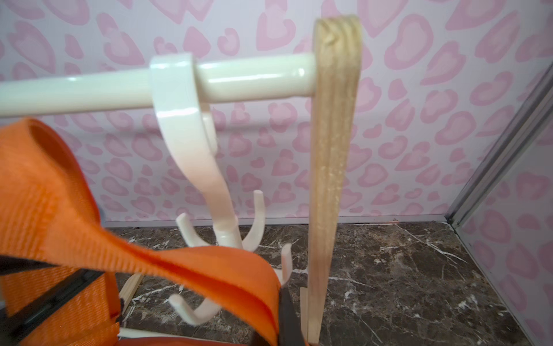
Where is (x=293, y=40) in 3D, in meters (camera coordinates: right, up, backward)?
(0.032, 0.208, -0.326)

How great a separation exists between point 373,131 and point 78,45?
1.910ft

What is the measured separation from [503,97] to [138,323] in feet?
2.765

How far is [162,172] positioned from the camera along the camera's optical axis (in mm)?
517

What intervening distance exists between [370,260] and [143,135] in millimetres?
606

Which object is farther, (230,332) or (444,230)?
(444,230)

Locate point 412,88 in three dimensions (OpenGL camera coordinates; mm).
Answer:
(257, 148, -359)

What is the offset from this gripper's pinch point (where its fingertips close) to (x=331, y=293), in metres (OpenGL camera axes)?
(0.120, -0.194, -0.329)

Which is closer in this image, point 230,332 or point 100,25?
point 100,25

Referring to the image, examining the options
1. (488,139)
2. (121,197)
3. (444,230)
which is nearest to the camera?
(488,139)

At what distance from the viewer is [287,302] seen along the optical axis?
8.1 cm

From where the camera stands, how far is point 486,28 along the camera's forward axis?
301 mm

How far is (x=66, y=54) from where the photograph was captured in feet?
1.163

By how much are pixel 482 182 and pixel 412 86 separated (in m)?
0.299

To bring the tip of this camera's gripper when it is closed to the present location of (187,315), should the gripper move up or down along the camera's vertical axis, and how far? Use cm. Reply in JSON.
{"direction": "down", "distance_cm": 8.0}

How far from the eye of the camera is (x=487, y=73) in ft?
1.107

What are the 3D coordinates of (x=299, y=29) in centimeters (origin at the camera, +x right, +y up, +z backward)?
(4.1, 21.9, -31.6)

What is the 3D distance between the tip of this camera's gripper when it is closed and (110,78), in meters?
0.104

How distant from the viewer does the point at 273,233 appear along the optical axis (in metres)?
0.544

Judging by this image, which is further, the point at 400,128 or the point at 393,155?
the point at 393,155

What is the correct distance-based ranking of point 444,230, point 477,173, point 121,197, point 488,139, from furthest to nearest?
point 121,197, point 444,230, point 477,173, point 488,139

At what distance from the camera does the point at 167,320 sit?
80 mm

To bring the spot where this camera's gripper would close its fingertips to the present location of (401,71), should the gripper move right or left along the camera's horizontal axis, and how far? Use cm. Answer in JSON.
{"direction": "right", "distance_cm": 22.0}

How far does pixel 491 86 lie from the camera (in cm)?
34.9

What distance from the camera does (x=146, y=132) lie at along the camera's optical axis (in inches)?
17.52

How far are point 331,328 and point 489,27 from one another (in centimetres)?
54.9

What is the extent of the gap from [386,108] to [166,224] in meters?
0.667
